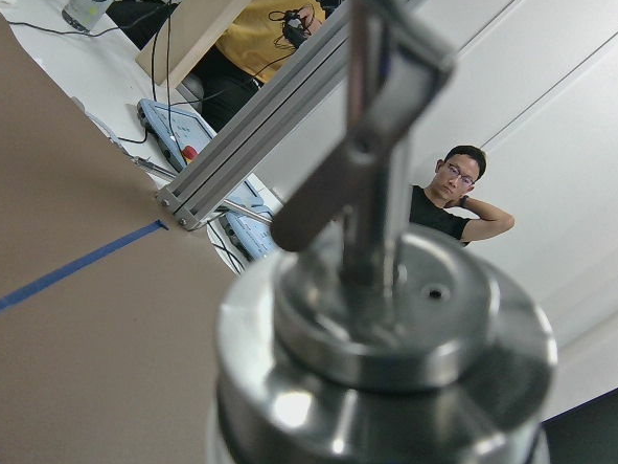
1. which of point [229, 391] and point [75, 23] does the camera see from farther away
I think point [75, 23].
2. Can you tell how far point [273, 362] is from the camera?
It's roughly 12.1 cm from the lens.
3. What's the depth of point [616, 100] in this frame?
Roughly 226.4 cm from the viewpoint.
